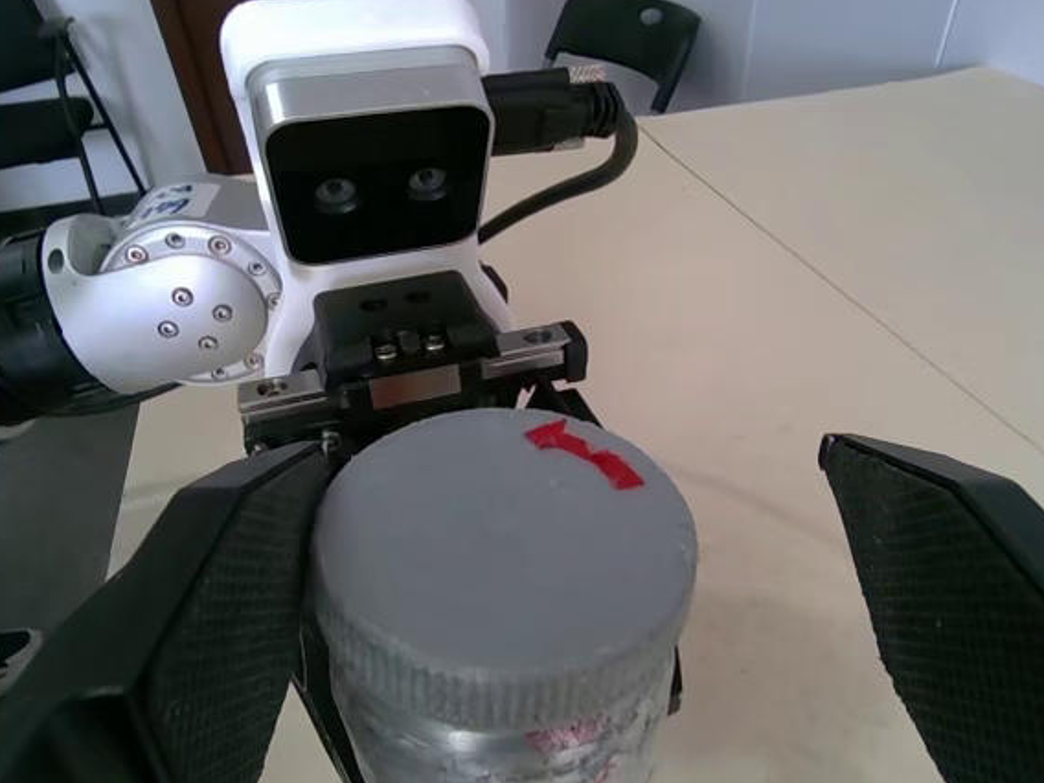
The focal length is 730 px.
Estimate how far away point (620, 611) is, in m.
0.08
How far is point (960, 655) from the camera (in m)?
0.07
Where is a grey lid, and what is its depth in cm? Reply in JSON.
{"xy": [500, 589], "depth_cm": 8.0}
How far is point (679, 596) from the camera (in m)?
0.08
